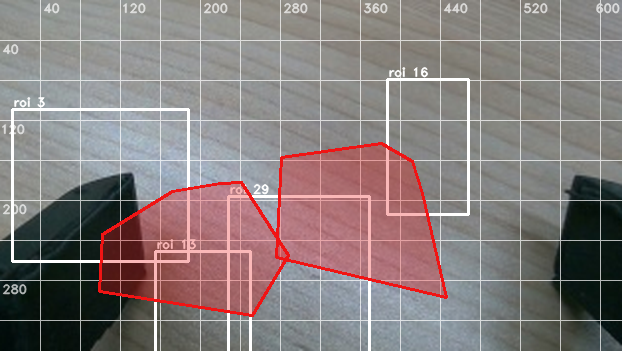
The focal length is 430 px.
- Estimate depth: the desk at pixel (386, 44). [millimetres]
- Approximately 126mm.
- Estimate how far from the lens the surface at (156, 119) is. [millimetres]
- It's about 117mm away.
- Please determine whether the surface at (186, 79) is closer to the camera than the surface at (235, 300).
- no
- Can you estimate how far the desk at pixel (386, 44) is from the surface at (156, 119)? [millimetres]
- They're about 69mm apart.
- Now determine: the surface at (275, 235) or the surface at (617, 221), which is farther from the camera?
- The surface at (275, 235) is more distant.
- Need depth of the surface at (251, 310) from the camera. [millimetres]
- Maybe 97mm.
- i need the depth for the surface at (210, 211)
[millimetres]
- About 107mm from the camera.
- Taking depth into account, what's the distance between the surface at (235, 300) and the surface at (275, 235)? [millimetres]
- Straight line: 17mm.
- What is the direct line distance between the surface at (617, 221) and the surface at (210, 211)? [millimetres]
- Approximately 84mm.
